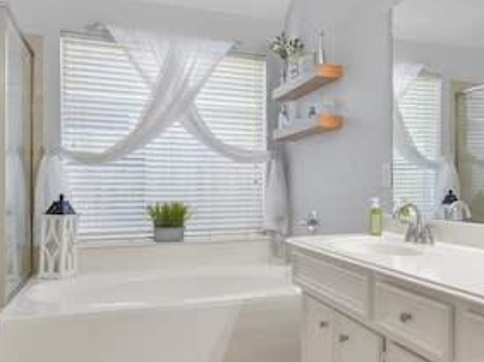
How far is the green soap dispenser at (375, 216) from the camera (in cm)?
217.0
